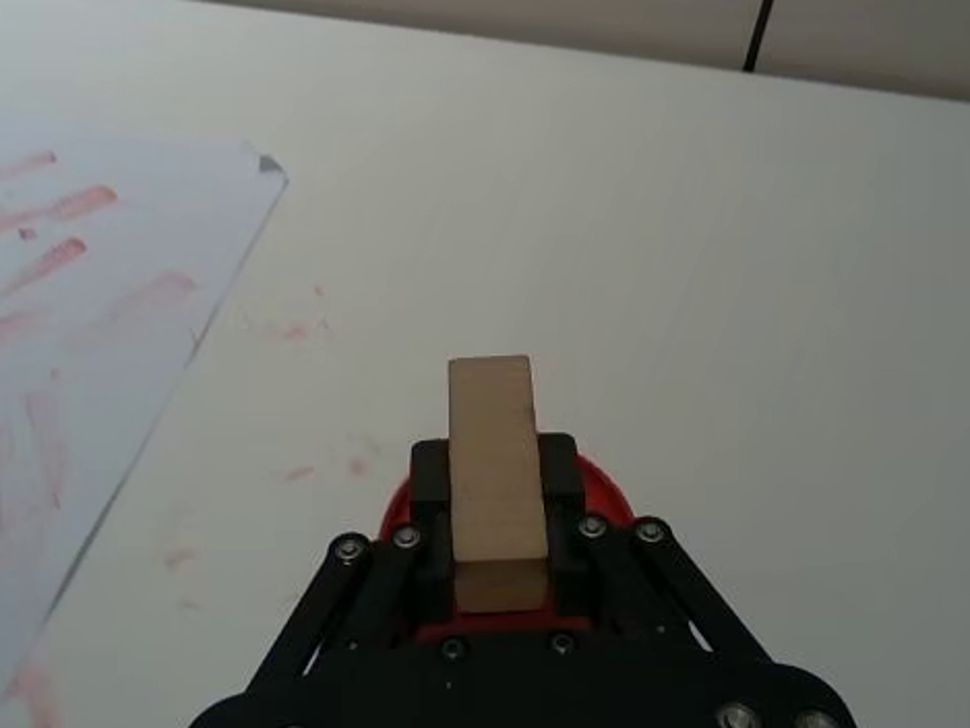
estimated width of the stamp ... 0.7 in
true length of the stamp ... 1.9 in
camera depth of the stamp ... 6.1 in
